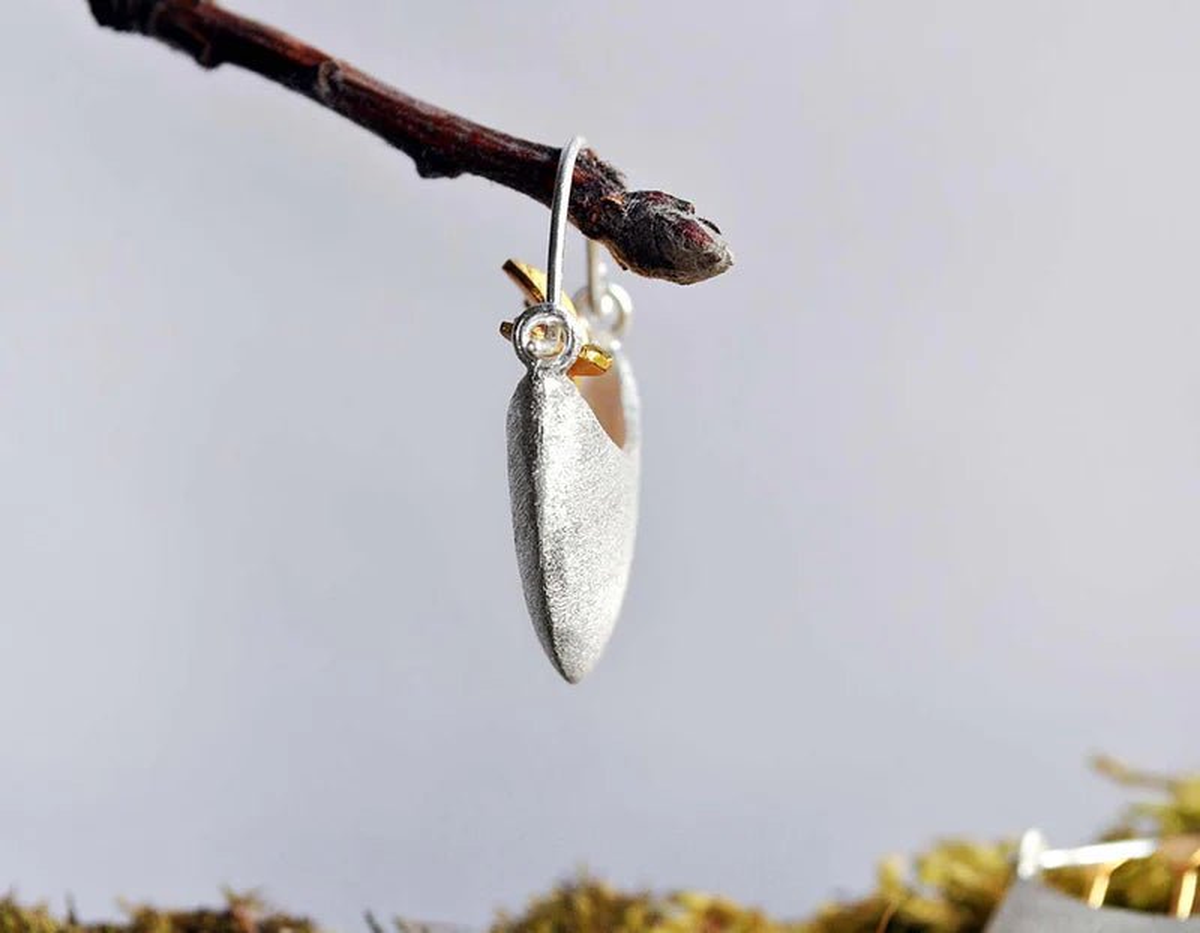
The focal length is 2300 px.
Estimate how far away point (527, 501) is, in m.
0.153
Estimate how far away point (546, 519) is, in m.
0.153
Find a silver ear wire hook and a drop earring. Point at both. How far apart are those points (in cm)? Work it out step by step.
Silver ear wire hook: at (560, 218), depth ≈ 14.7 cm
Drop earring: at (573, 447), depth ≈ 15.4 cm
Offset across the image ≈ 1.5 cm
Depth offset = 15.4 − 14.7 = 0.7 cm
Distance = √(offset across the image² + depth offset²) = √(1.5² + 0.7²) = 1.7 cm
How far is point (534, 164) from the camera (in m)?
0.148
